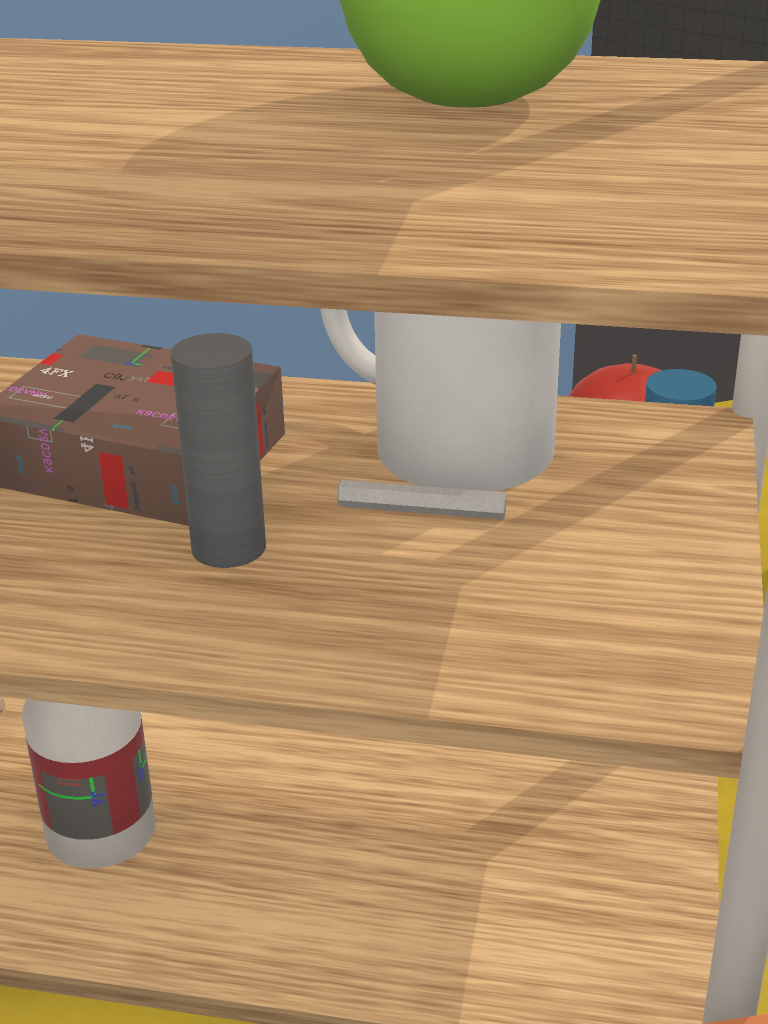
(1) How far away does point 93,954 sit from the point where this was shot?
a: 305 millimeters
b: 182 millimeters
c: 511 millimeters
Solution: c
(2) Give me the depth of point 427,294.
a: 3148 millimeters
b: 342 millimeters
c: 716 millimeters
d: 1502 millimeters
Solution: b
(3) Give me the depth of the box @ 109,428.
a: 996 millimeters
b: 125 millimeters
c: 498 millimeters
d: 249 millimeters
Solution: c
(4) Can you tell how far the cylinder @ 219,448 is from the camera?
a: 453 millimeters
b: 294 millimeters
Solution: a
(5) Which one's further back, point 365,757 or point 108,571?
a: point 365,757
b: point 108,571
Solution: a
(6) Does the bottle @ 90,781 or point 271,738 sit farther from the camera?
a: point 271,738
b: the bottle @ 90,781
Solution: a
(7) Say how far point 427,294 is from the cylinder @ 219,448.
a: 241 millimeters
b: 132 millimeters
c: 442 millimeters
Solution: b
